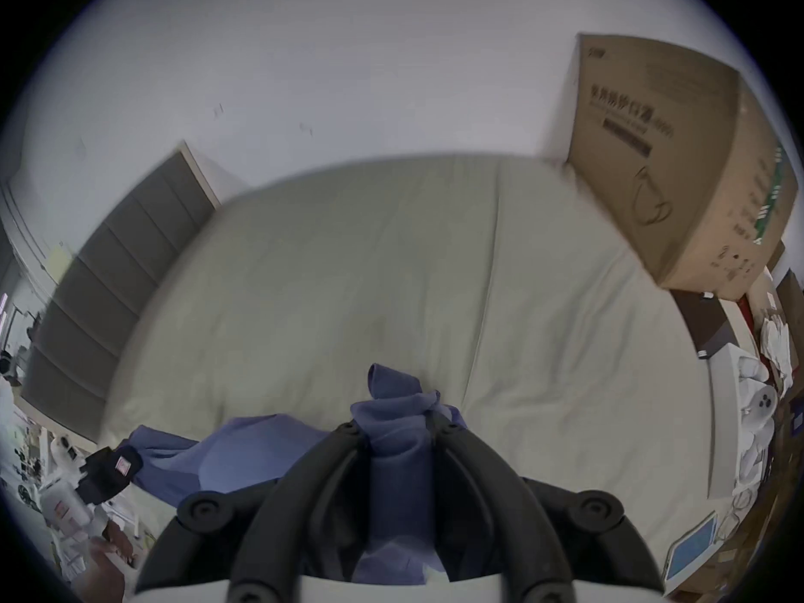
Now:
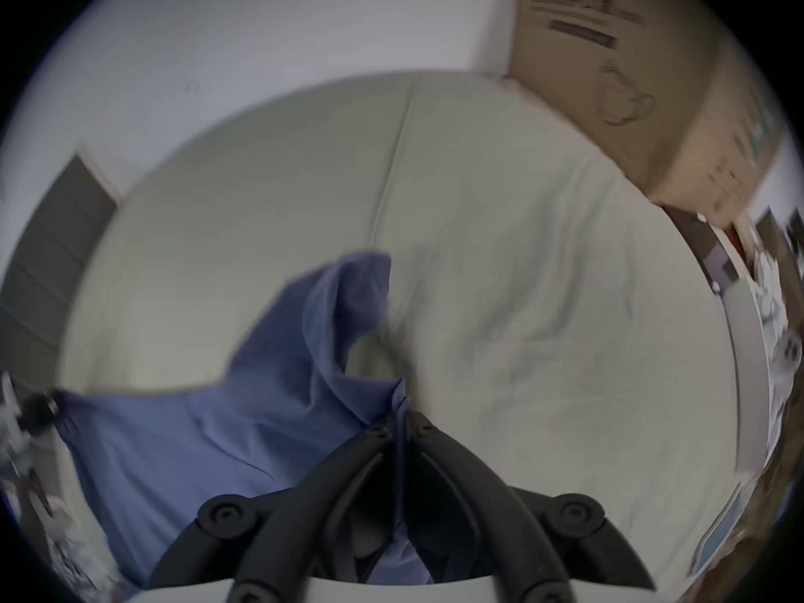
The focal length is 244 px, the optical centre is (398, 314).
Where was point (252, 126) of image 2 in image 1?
[369, 183]
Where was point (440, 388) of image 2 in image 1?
[509, 389]
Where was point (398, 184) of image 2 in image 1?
[495, 278]
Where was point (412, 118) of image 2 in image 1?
[501, 220]
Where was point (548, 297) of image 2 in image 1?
[564, 354]
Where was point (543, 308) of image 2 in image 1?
[561, 359]
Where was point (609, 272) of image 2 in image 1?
[603, 343]
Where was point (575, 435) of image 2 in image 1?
[570, 422]
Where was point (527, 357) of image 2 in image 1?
[549, 380]
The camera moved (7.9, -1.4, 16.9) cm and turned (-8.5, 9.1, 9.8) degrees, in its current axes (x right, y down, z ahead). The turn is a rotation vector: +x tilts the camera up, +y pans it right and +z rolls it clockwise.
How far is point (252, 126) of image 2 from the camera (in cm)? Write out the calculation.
Match in image 1: (369, 183)
Lens distortion: too large to triangulate
Depth by eye ≈ 37.0 cm
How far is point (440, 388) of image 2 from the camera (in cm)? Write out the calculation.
Match in image 1: (509, 389)
Lens distortion: too large to triangulate
Depth by eye ≈ 13.5 cm
